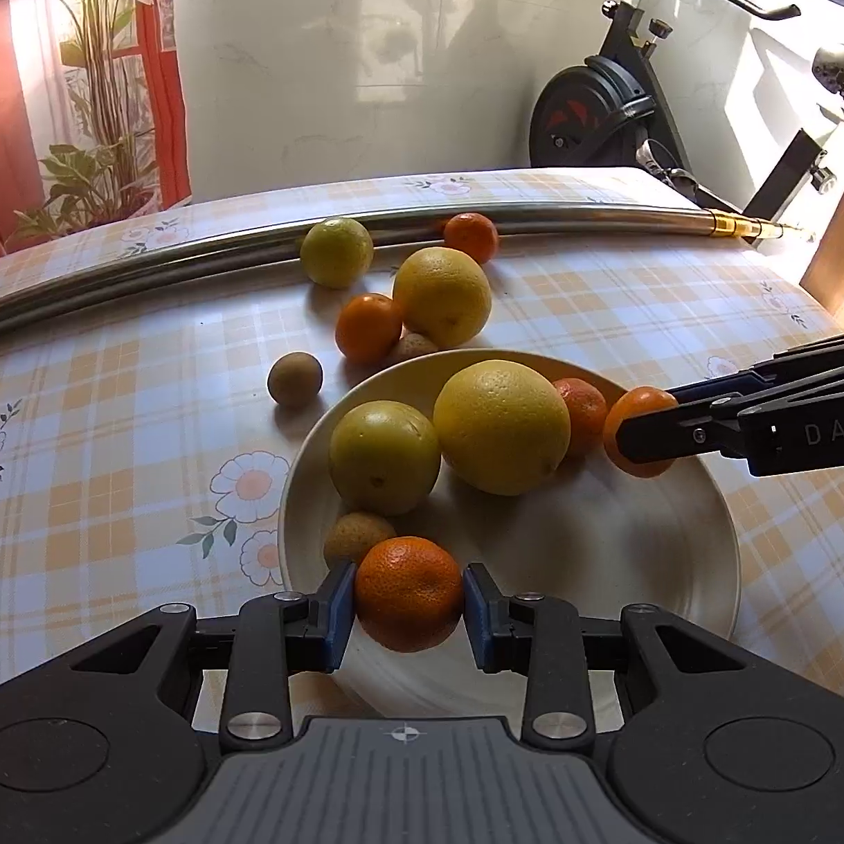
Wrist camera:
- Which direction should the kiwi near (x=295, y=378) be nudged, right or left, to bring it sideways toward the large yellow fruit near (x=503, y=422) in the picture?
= right
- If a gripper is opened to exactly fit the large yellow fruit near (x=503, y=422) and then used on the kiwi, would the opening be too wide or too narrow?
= too wide
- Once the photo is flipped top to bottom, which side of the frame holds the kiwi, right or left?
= left
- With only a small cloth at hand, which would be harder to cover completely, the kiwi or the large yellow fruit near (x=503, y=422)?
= the large yellow fruit
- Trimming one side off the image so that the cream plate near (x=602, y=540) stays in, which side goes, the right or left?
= left
